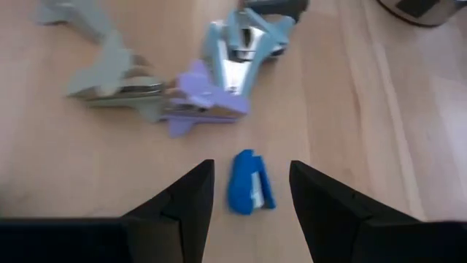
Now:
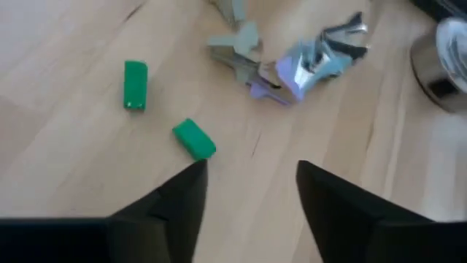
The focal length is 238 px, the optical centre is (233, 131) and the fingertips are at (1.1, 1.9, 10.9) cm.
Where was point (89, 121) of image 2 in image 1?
out of view
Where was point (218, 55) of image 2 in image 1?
[94, 100]
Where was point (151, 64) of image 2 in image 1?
out of view
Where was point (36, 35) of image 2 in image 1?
out of view
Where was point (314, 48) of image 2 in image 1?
[238, 25]
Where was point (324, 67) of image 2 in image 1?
[260, 46]
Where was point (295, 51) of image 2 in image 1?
[211, 40]
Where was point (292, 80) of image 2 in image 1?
[223, 89]
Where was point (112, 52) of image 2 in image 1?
out of view
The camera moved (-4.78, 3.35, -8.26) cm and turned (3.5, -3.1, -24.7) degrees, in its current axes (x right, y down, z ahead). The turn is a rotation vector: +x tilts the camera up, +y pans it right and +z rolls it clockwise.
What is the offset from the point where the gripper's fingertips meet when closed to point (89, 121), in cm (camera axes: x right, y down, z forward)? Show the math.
Same point in image 1: out of view, so can't triangulate
Estimated depth ≈ 19.0 cm
Right of the camera = (x - centre x) · depth / focal length = (89 - 233) · 19.0 / 238 = -11.5 cm
Down from the camera = (y - centre y) · depth / focal length = (121 - 131) · 19.0 / 238 = -0.8 cm
From the fingertips = (right, down, depth) - fingertips = (-11.5, -0.8, 19.0) - (1.1, 1.9, 10.9) = (-12.6, -2.7, 8.1) cm
If I closed now, would that point be between the fingertips? no
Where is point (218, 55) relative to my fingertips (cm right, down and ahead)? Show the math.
Same point in image 1: (94, 100)
Lens distortion: small
With the camera's turn undone = (94, 100) rotated by (-3.5, 3.1, 24.7) degrees = (133, 65)
Shift in x = 133 - 218 = -85 px
Pixels from centre = 133 - 233 = -100 px
Depth = (focal length · move right - pixels from centre · move ahead) / shift = (238 · (-4.78) - (-100) · (-8.26)) / (-85) = (-1137.64 - 826) / (-85) = -1963.64 / (-85) = 23.1 cm
Right of the camera = (x - centre x) · depth / focal length = (218 - 233) · 23.1 / 238 = -1.5 cm
Down from the camera = (y - centre y) · depth / focal length = (55 - 131) · 23.1 / 238 = -7.4 cm
From the fingertips = (right, down, depth) - fingertips = (-1.5, -7.4, 23.1) - (1.1, 1.9, 10.9) = (-2.6, -9.3, 12.2) cm
If I closed now, would that point be between the fingertips? no
